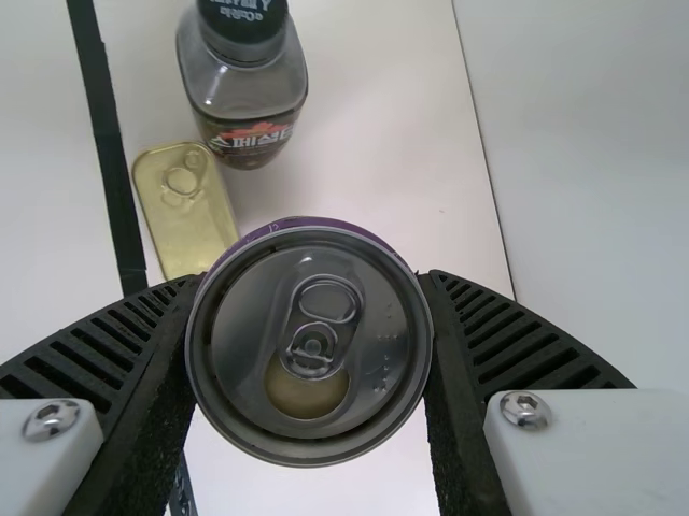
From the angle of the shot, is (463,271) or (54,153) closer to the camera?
(54,153)

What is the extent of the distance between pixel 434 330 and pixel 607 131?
246mm

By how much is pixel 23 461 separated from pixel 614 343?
33.4 cm

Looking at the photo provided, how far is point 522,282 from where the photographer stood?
14.97 inches

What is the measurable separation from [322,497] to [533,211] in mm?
288

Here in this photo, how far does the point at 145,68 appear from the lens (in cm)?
32.8

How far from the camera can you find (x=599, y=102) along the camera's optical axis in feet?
0.88

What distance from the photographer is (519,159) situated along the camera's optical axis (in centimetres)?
35.0

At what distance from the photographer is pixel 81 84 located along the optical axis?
0.32 m

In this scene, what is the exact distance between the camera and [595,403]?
0.06 m

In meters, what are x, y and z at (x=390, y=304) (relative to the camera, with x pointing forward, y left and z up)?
(0.095, -0.010, -0.011)

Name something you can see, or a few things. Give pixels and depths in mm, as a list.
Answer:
- metallic can (310, 342): 93 mm

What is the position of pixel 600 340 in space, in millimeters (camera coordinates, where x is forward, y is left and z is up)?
(307, -187, -61)

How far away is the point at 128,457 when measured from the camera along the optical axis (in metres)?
0.07

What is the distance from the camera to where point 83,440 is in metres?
0.06

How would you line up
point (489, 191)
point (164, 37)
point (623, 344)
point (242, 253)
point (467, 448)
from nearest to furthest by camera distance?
point (467, 448) < point (242, 253) < point (623, 344) < point (164, 37) < point (489, 191)

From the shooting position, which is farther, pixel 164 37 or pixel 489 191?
pixel 489 191

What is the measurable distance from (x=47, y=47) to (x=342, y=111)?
0.23 meters
